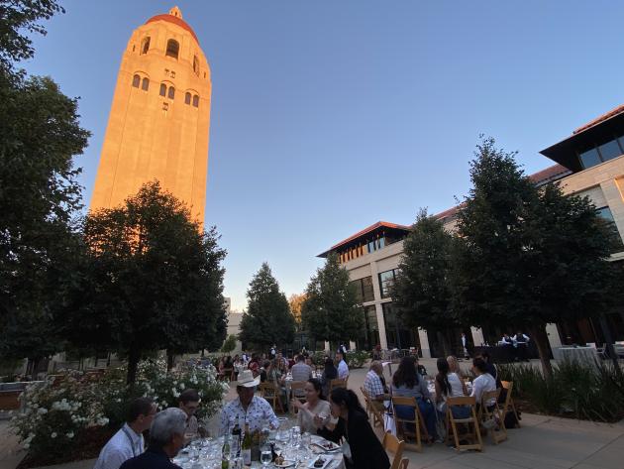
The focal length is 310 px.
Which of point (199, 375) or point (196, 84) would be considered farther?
point (196, 84)

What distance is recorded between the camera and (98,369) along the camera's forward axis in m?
18.2

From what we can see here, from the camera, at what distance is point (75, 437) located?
6.40 meters

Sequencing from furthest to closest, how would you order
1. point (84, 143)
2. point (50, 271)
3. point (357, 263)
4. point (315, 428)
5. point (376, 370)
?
point (357, 263)
point (84, 143)
point (376, 370)
point (50, 271)
point (315, 428)

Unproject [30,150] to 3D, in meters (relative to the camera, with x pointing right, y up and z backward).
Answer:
(-4.91, 1.47, -5.34)

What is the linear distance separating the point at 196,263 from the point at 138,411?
6.29m

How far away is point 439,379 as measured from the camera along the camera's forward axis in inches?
250

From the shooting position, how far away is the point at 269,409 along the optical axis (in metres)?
4.77

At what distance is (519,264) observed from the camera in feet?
31.5

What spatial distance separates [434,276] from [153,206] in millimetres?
13437

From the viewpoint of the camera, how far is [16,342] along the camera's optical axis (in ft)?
46.2

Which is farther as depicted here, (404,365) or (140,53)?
(140,53)

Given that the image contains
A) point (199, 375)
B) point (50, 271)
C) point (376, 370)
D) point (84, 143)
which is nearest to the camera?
point (50, 271)

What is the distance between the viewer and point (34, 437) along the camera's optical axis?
604 centimetres

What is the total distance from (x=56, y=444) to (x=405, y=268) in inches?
595

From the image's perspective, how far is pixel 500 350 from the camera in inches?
709

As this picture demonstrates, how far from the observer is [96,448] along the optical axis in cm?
688

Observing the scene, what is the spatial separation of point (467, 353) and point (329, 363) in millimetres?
18733

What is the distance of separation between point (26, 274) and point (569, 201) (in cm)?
1397

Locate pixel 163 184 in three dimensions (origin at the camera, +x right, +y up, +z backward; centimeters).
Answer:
(-1583, 529, -3275)

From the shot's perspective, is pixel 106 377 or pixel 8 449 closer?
pixel 8 449

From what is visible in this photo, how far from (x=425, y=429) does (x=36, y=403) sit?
26.5 ft

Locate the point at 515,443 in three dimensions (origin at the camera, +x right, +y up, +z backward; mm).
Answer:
(3953, -4058, -5949)
